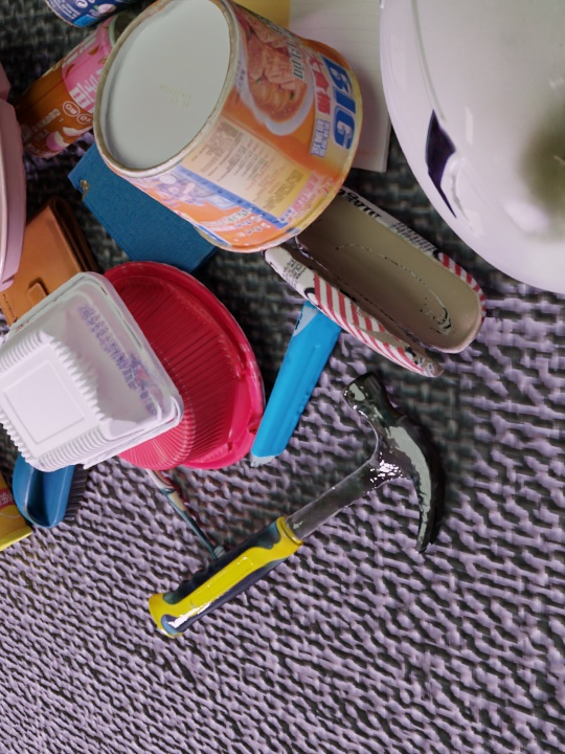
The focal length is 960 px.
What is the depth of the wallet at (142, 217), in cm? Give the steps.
Opposite edges: (72, 169), (195, 270)
Actual span across the line of sight ≈ 12.8 cm
Apparent span = sqrt((195 - 72)^2 + (270 - 169)^2) = 159 px
Distance = focal length * actual span / apparent span = 960 * 12.8 / 159 = 77.3 cm
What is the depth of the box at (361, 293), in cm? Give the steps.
Opposite edges: (310, 225), (468, 346)
Actual span across the line of sight ≈ 13.3 cm
Apparent span = sqrt((468 - 310)^2 + (346 - 225)^2) = 199 px
Distance = focal length * actual span / apparent span = 960 * 13.3 / 199 = 64.2 cm
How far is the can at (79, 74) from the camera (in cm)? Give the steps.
Opposite edges: (17, 119), (135, 14)
Actual span across the line of sight ≈ 12.8 cm
Apparent span = sqrt((135 - 17)^2 + (119 - 14)^2) = 158 px
Distance = focal length * actual span / apparent span = 960 * 12.8 / 158 = 77.8 cm
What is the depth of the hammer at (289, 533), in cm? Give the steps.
Opposite edges: (386, 391), (160, 632)
Actual span across the line of sight ≈ 26.5 cm
Apparent span = sqrt((386 - 160)^2 + (632 - 391)^2) = 330 px
Distance = focal length * actual span / apparent span = 960 * 26.5 / 330 = 77.1 cm
